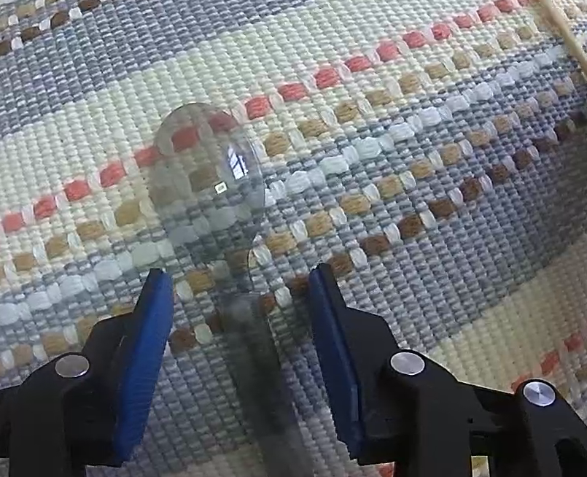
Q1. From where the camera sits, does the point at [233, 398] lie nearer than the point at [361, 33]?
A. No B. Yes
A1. B. Yes

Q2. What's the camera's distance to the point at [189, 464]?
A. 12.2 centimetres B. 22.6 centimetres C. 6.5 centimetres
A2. A. 12.2 centimetres

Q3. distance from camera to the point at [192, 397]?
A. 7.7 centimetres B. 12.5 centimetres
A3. B. 12.5 centimetres

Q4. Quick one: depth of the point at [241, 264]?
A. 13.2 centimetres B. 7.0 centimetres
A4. A. 13.2 centimetres

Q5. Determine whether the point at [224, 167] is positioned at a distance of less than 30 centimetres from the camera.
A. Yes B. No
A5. A. Yes

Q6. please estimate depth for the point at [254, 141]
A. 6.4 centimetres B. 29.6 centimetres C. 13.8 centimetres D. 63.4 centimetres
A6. C. 13.8 centimetres

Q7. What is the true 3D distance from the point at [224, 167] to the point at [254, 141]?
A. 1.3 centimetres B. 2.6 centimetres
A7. A. 1.3 centimetres

